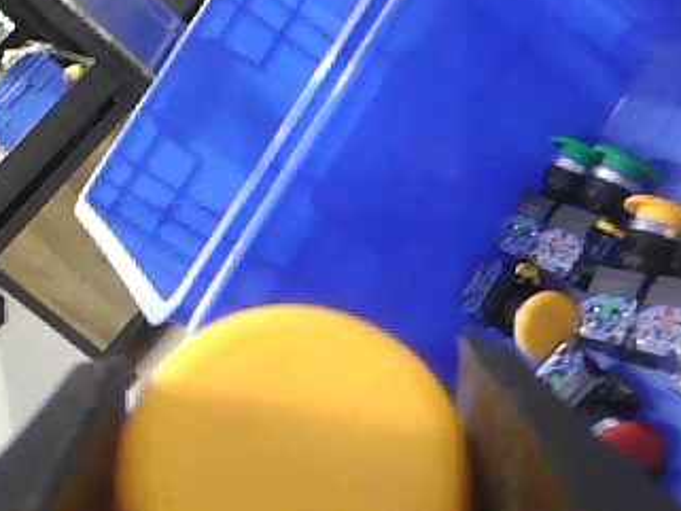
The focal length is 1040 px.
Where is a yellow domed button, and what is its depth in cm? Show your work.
Position in the image: (291, 497)
Edges: (117, 490), (467, 490)
Size in the image = 467 − 117 = 350 px
Actual size ≈ 3.5 cm
Depth = focal length × actual size / size in the image = 1040 × 3.5 / 350 = 10.4 cm
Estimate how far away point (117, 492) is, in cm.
10.3
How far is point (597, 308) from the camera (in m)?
0.51
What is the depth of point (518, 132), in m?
0.62
